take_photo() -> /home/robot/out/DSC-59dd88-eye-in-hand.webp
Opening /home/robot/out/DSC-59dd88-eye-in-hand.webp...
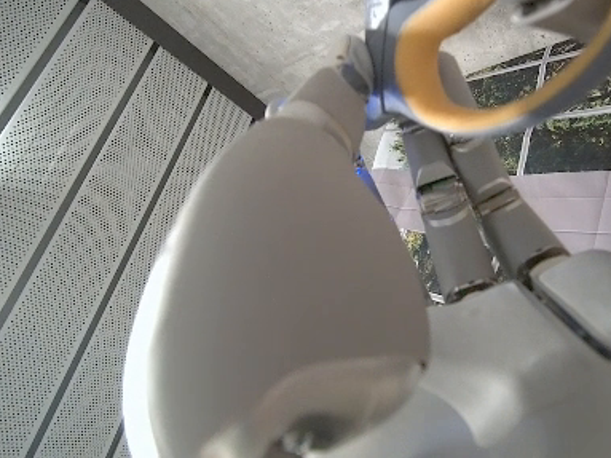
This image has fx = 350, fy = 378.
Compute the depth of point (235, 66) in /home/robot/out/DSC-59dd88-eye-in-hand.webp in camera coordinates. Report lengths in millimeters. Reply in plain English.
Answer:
Roughly 1358 mm from the viewpoint.
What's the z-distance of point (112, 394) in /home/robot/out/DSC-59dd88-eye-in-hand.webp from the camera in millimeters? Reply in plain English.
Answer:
It's 1228 mm away.
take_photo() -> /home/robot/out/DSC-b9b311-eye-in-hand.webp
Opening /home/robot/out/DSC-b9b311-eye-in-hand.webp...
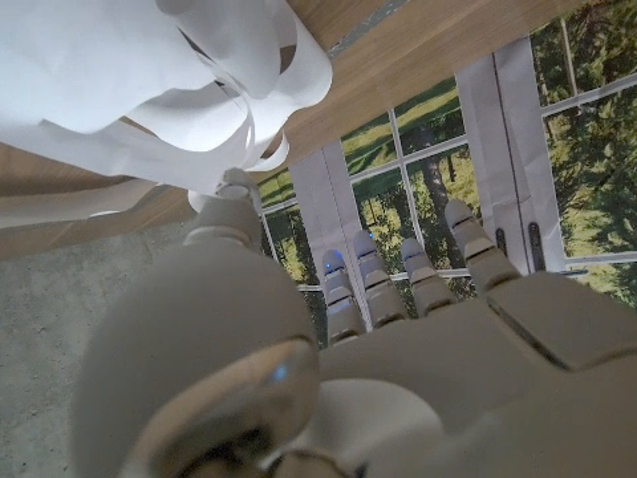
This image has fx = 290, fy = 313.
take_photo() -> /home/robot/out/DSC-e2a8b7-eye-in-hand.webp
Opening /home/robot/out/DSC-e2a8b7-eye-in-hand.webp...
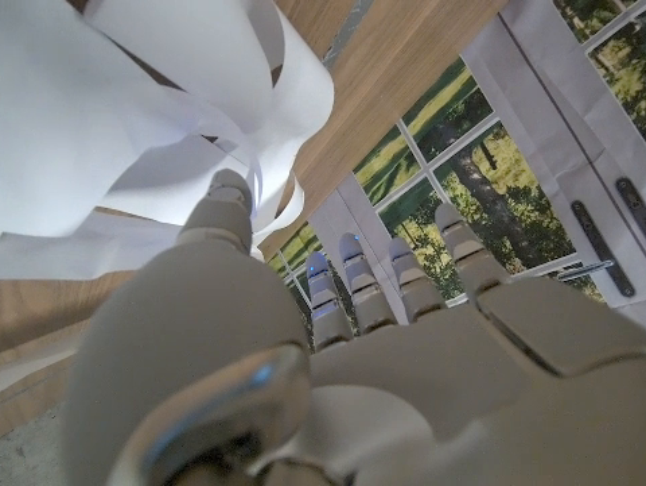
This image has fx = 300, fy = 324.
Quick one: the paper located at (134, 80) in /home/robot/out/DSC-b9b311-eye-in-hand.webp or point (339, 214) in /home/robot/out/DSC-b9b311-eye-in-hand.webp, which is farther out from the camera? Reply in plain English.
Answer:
Probably point (339, 214) in /home/robot/out/DSC-b9b311-eye-in-hand.webp.
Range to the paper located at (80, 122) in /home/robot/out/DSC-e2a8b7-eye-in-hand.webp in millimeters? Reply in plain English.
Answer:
About 123 mm from the camera.
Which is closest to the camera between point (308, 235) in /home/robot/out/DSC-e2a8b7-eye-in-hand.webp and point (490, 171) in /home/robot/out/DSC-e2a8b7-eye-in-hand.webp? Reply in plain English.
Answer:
Point (490, 171) in /home/robot/out/DSC-e2a8b7-eye-in-hand.webp is the nearer one.
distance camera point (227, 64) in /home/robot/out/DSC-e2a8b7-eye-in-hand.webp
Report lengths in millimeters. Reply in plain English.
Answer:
Close to 128 mm.
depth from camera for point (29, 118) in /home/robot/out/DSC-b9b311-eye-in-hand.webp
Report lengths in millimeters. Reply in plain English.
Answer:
I'd estimate 165 mm.
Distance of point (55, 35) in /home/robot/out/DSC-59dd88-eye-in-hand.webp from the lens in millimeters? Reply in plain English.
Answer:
I'd say 1135 mm.
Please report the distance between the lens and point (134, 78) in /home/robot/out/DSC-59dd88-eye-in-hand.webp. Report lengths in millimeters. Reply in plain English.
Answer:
1242 mm, roughly.
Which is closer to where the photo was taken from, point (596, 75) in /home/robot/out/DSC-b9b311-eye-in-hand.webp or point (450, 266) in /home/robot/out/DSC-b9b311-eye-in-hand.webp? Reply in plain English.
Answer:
Point (596, 75) in /home/robot/out/DSC-b9b311-eye-in-hand.webp is closer.
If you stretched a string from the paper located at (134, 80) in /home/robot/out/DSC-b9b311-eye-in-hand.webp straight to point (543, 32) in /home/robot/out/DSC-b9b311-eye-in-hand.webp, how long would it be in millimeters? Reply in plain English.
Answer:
I'd say 482 mm.
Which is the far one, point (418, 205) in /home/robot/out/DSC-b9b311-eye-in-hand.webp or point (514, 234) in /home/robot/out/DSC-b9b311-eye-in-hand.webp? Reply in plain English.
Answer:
Point (418, 205) in /home/robot/out/DSC-b9b311-eye-in-hand.webp.
